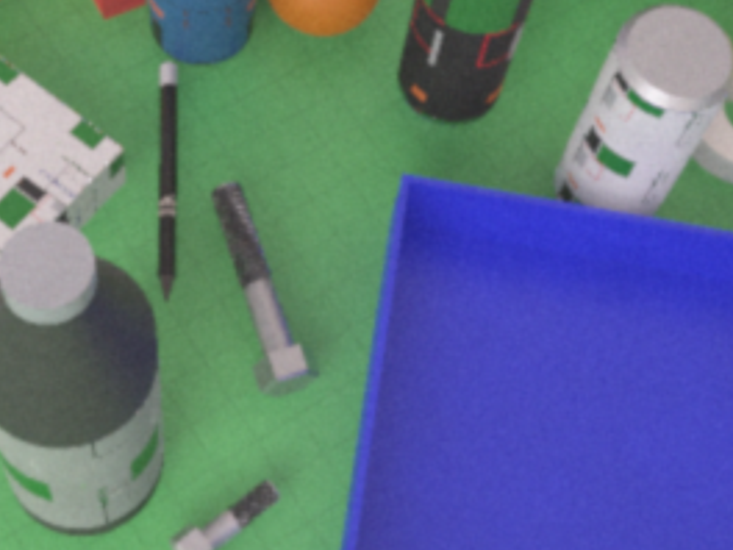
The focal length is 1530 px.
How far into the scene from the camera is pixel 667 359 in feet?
2.37

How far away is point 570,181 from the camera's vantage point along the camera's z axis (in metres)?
0.72

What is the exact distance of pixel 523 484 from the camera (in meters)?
0.69

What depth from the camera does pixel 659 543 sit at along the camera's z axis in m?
0.69

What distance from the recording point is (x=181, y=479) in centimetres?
68.1

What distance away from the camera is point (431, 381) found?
70.7 centimetres

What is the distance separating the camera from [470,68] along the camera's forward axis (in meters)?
0.71
